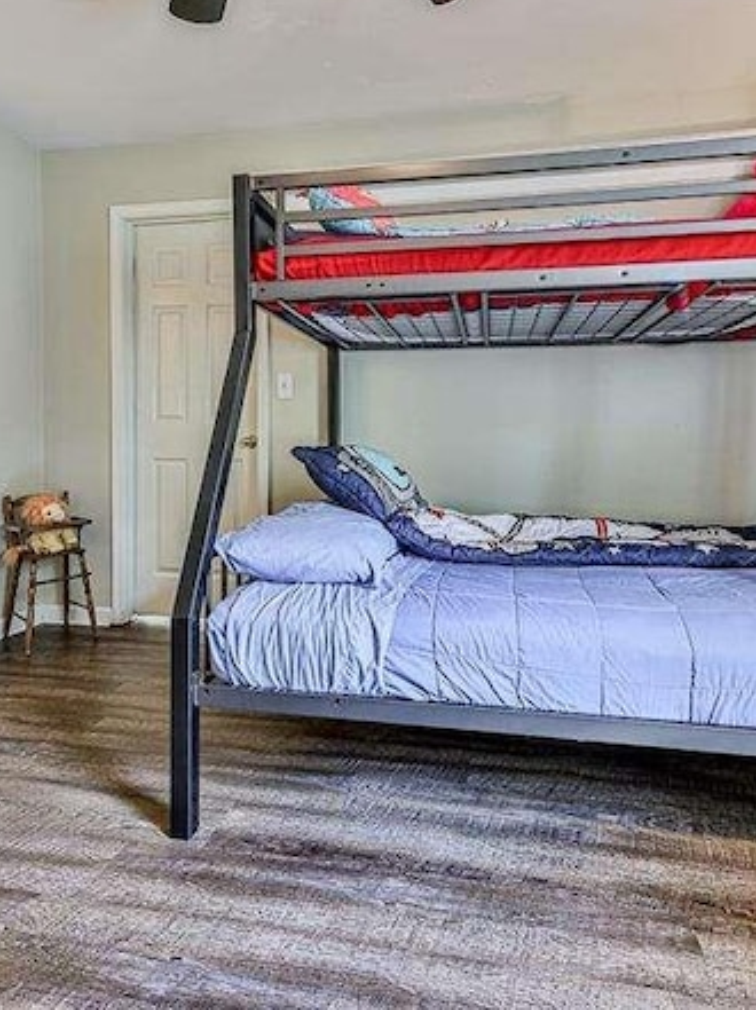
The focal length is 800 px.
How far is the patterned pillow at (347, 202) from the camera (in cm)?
220.7
